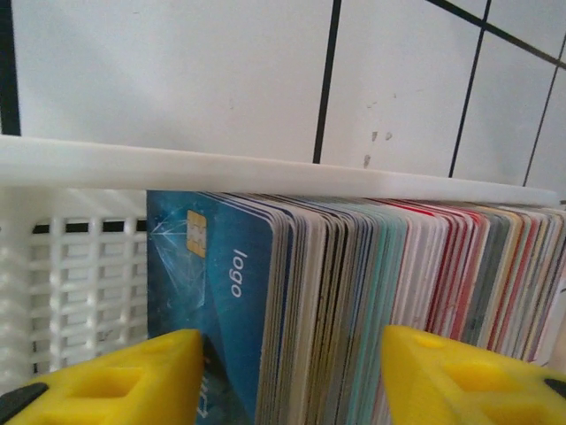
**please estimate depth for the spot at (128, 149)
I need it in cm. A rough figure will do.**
Roughly 6 cm.

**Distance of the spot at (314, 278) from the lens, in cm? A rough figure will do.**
I'd say 8 cm.

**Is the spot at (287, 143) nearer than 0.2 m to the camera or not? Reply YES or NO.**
YES.

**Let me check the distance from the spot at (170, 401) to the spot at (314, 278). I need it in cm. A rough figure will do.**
Around 4 cm.

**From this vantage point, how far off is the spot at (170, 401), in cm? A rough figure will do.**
The depth is 7 cm.

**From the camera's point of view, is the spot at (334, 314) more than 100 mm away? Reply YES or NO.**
NO.

